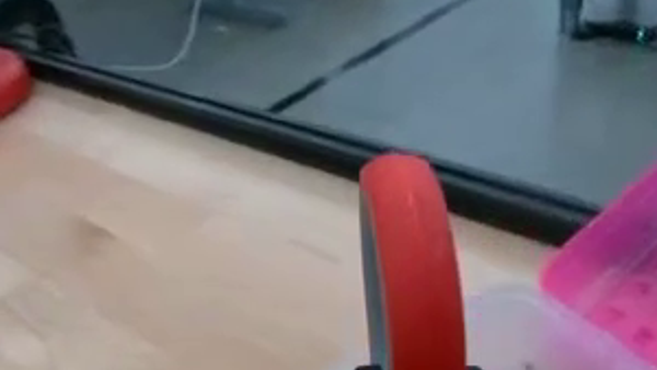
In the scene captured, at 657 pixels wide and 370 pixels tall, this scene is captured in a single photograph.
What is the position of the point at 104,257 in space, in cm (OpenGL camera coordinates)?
(-12.7, -4.2, -40.2)

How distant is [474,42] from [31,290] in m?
2.581

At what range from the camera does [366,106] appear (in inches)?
97.03

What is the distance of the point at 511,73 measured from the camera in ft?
8.298

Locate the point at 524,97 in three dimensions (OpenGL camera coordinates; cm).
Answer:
(64.3, 28.1, -235.7)

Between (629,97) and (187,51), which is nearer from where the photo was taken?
(629,97)

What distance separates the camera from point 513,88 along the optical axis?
95.66 inches

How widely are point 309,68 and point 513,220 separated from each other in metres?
2.470

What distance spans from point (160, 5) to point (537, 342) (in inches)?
146.78

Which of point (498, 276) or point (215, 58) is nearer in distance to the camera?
point (498, 276)

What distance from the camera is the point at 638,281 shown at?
0.934ft

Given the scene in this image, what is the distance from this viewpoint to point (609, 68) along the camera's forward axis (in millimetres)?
2450

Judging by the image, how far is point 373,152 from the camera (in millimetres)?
418

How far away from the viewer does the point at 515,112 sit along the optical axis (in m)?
2.280

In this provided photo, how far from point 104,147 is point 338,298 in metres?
0.258

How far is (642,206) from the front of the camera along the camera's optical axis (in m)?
0.300

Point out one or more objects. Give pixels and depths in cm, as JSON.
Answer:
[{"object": "red scissors", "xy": [412, 368], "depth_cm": 8.3}]

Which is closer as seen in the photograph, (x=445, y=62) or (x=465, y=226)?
(x=465, y=226)
